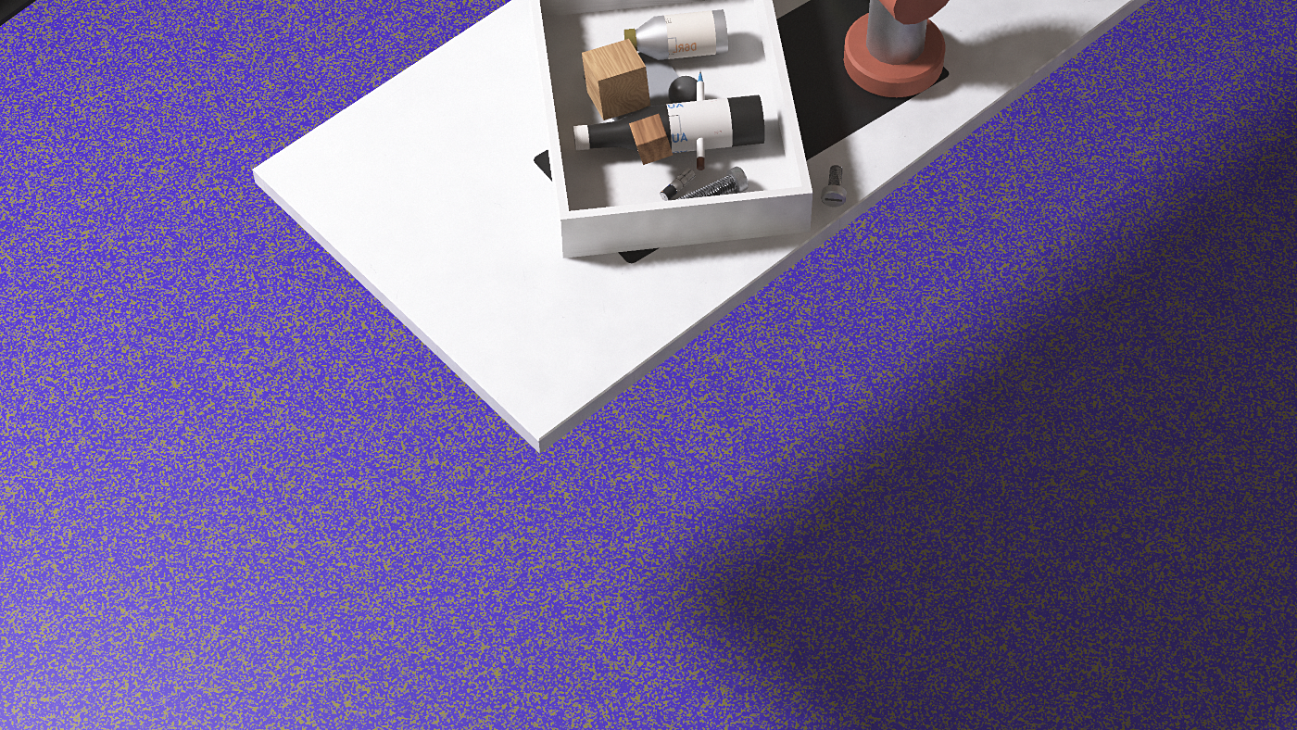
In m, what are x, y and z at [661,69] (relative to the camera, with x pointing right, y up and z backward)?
(0.017, 0.374, -3.256)

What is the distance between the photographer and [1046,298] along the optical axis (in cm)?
410.3

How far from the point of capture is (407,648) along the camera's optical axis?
12.309ft

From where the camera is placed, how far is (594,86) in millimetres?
3143

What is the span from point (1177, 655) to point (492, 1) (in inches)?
65.23

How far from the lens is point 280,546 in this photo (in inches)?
151.70

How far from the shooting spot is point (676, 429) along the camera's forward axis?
3966mm

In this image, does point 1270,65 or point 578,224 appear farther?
point 1270,65

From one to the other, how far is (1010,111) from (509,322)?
1549 mm

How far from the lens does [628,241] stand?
3081mm

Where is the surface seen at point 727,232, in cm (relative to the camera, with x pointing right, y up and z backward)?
(9.5, 15.9, -309.1)

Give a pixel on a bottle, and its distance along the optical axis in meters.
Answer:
(681, 35), 3.223 meters

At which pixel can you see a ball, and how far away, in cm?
(683, 90), 318.3 cm

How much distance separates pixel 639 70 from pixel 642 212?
0.195 meters

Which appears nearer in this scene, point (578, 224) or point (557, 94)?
point (578, 224)

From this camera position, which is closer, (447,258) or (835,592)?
(447,258)

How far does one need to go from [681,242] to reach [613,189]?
0.387 ft

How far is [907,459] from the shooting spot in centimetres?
393.1

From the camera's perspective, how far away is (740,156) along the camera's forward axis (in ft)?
10.421
